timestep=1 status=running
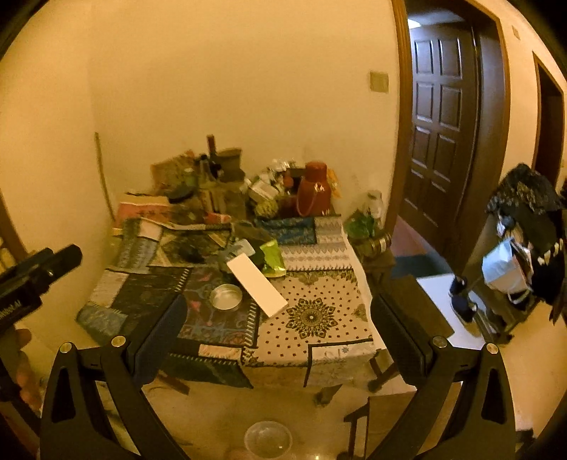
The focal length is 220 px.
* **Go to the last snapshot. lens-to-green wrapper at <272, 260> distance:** 49.9 cm
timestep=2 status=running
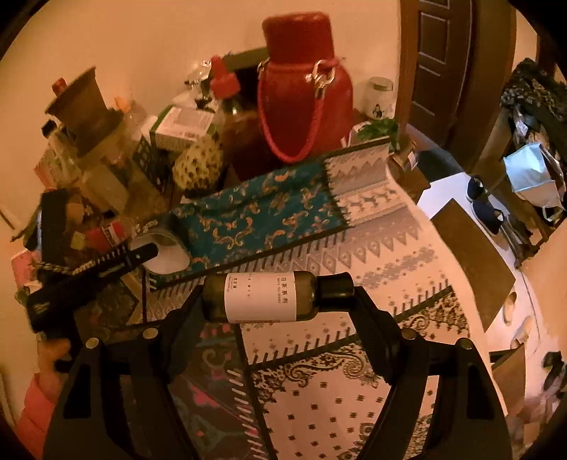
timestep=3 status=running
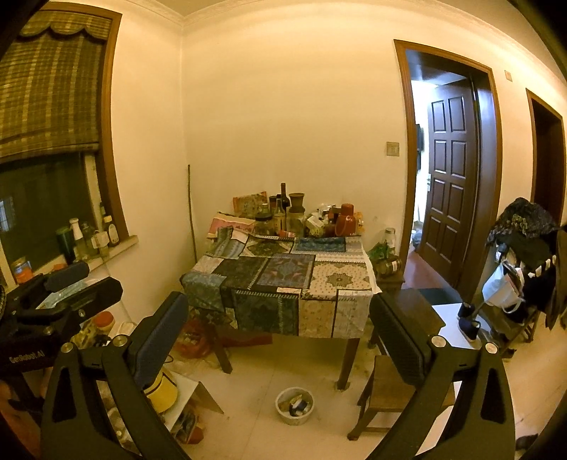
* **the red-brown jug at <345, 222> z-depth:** 97.5 cm
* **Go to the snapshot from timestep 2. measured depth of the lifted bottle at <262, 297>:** 10.1 cm
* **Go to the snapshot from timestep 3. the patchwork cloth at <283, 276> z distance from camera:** 80.0 cm
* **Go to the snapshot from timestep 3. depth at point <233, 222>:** 118.0 cm
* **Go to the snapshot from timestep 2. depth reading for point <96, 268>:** 15.4 cm
